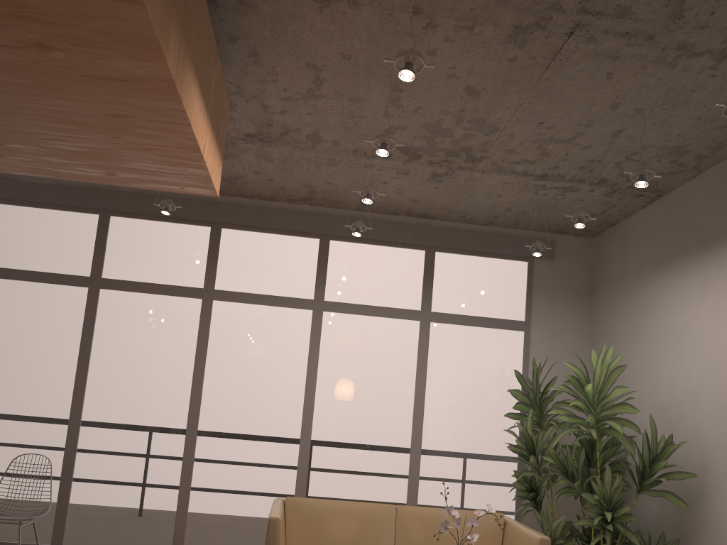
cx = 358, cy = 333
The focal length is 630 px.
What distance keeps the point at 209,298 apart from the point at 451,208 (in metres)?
2.37

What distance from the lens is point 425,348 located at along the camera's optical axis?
5.90m

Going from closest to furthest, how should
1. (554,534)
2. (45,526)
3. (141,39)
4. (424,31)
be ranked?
(141,39) → (424,31) → (554,534) → (45,526)

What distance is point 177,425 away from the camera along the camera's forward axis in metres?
5.61

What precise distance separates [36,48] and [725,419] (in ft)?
13.9

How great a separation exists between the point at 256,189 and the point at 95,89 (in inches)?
127

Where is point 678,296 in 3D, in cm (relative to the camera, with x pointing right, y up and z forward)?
(238, 27, 468)

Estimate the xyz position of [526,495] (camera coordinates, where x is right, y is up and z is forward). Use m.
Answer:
(1.40, -1.36, 5.24)

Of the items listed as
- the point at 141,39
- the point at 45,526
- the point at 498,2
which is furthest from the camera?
the point at 45,526

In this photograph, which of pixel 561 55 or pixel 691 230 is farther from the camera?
pixel 691 230

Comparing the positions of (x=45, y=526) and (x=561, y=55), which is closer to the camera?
(x=561, y=55)

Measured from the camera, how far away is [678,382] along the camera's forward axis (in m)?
4.57

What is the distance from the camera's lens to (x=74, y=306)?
5661mm

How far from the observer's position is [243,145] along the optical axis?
4741 millimetres

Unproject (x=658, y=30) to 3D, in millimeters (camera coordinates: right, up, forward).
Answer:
(1438, 1455, 3007)

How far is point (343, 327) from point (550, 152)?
241 centimetres

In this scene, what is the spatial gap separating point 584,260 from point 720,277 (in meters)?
2.01

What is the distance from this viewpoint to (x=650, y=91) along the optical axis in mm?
3540

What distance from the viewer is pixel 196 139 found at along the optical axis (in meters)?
2.84

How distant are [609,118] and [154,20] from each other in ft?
9.54

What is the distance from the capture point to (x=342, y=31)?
10.6 ft

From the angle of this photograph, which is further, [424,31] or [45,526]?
[45,526]

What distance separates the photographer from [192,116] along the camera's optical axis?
2714 mm
